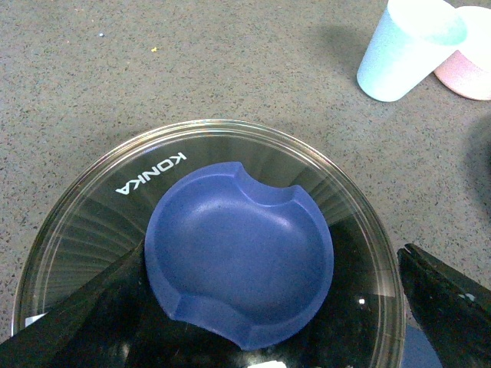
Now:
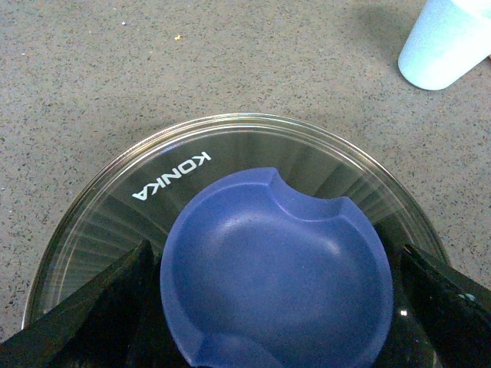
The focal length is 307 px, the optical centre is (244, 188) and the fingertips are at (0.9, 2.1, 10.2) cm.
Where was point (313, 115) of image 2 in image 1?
[281, 123]
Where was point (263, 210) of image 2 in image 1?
[230, 197]
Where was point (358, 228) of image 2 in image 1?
[307, 210]
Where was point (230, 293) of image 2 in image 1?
[202, 264]
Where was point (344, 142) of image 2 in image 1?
[305, 146]
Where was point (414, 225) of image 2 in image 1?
[365, 220]
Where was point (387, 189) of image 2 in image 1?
[342, 187]
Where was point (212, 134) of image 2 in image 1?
[187, 138]
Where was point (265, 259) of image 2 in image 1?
[232, 237]
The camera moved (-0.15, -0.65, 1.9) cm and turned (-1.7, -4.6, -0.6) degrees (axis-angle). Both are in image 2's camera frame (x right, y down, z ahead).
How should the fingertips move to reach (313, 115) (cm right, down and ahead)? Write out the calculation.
In image 1: (281, 123)
Lens distortion: small
With the camera's turn undone = (281, 123) rotated by (1.7, 4.6, 0.6) degrees = (307, 113)
Parallax in x = 307 − 313 = -6 px, too small to triangulate
Depth by eye ≈ 27.3 cm
Right of the camera = (x − centre x) × depth ÷ focal length = (313 − 244) × 27.3 ÷ 307 = 6.1 cm
Down from the camera = (y − centre y) × depth ÷ focal length = (115 − 188) × 27.3 ÷ 307 = -6.5 cm
From the fingertips = (right, down, depth) − fingertips = (6.1, -6.5, 27.3) − (0.9, 2.1, 10.2) = (5.2, -8.6, 17.1) cm
Is that point where the fingertips would close? no
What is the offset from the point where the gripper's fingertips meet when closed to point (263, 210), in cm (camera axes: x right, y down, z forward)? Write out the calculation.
In image 1: (230, 197)
Lens distortion: small
With the camera's turn undone = (230, 197) rotated by (1.7, 4.6, 0.6) degrees = (255, 188)
Parallax in y = 188 − 210 = -22 px
Pixels from centre = 188 − 188 = 0 px
Depth = (focal length × move down − pixels from centre × move ahead) ÷ parallax = (307 × (-0.65) − 0 × 1.9) ÷ (-22) = (-199.55 − 0) ÷ (-22) = -199.55 ÷ (-22) = 9.1 cm
Right of the camera = (x − centre x) × depth ÷ focal length = (263 − 244) × 9.1 ÷ 307 = 0.6 cm
Down from the camera = (y − centre y) × depth ÷ focal length = (210 − 188) × 9.1 ÷ 307 = 0.7 cm
From the fingertips = (right, down, depth) − fingertips = (0.6, 0.7, 9.1) − (0.9, 2.1, 10.2) = (-0.3, -1.4, -1.1) cm
Is that point where the fingertips would close? no
